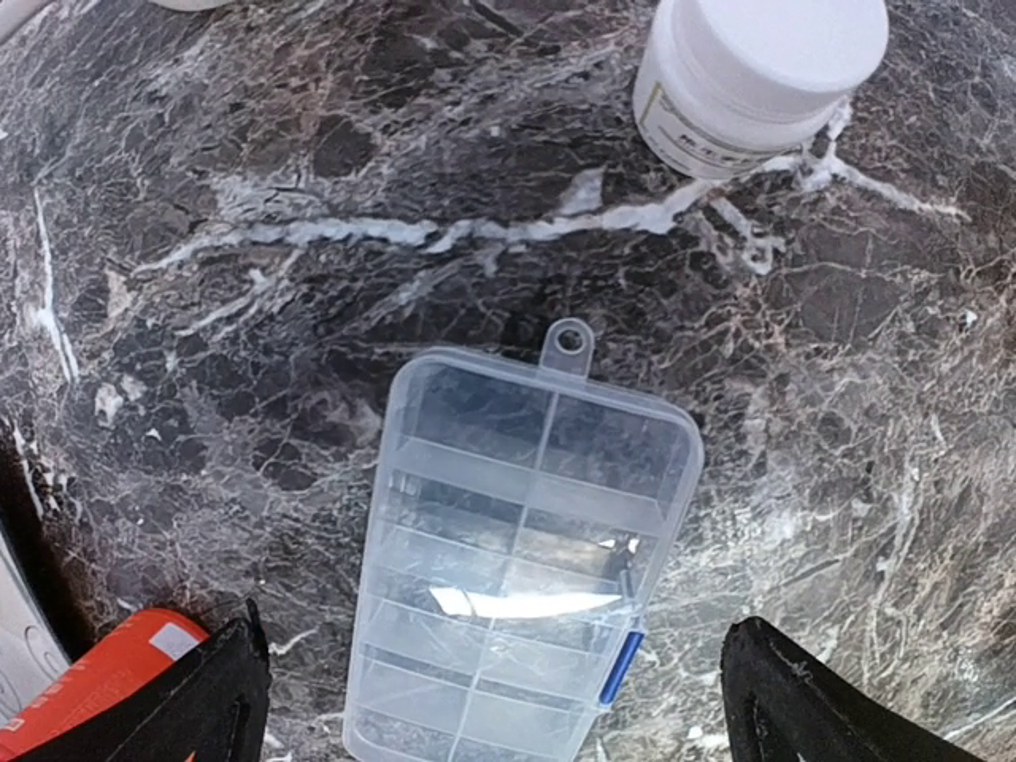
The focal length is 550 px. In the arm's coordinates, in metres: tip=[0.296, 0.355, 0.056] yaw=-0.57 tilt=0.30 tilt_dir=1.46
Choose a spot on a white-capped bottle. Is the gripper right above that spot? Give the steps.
White-capped bottle: pixel (754, 72)
Spot straight below the gripper: (517, 555)
Error right in the image ≈ 0.036 m
Error up in the image ≈ 0.096 m
Image right, in the arm's axes = (cos(yaw), sin(yaw)) = (cos(-0.57), sin(-0.57)) = (0.842, -0.540)
Image up, in the arm's axes = (-sin(yaw), cos(yaw)) = (0.540, 0.842)
Move = error right × image right + error up × image up = 0.036 × (0.842, -0.540) + 0.096 × (0.540, 0.842) = (0.082, 0.061) m
Goal = tip + move = (0.296, 0.355) + (0.082, 0.061) = (0.378, 0.416) m
Distance to move = √(0.082² + 0.061²) = 0.102 m
Lined up (within 0.02 m)? 0.102 ≥ 0.02, so no
